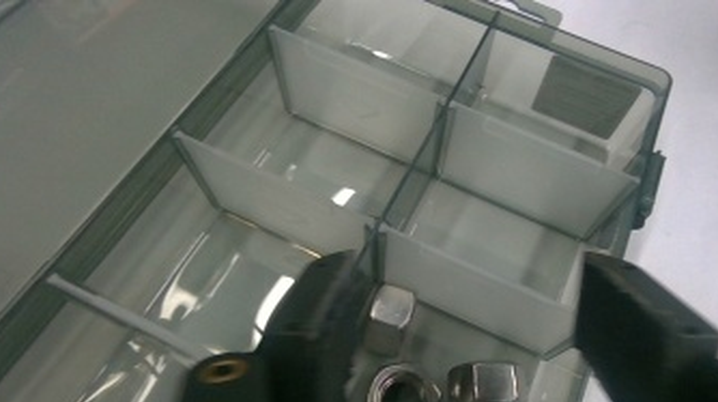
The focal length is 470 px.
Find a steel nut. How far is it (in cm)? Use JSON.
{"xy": [403, 394], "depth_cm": 14.6}
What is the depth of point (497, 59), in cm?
18.3
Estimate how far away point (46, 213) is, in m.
0.16
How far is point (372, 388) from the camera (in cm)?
14.2
